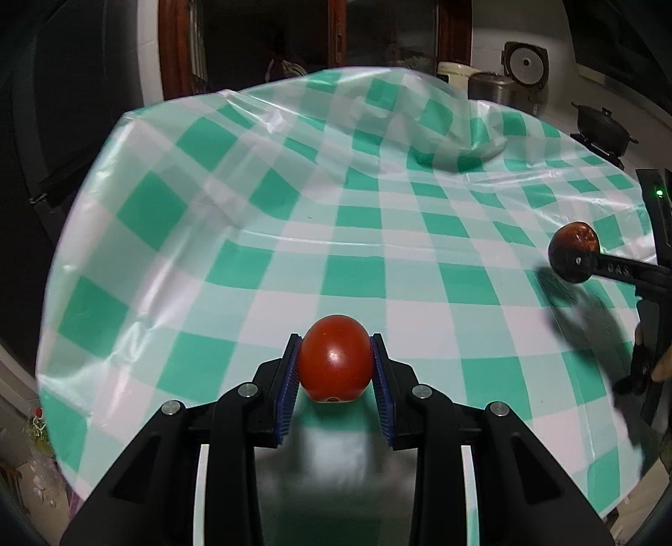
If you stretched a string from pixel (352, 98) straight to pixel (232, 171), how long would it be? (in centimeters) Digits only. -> 28.3
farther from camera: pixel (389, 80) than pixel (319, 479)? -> yes
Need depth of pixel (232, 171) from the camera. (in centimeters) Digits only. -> 25.8
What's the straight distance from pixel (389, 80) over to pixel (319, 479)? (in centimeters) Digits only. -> 54.3
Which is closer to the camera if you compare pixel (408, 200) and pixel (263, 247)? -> pixel (263, 247)
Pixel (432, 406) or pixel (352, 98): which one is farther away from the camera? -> pixel (352, 98)
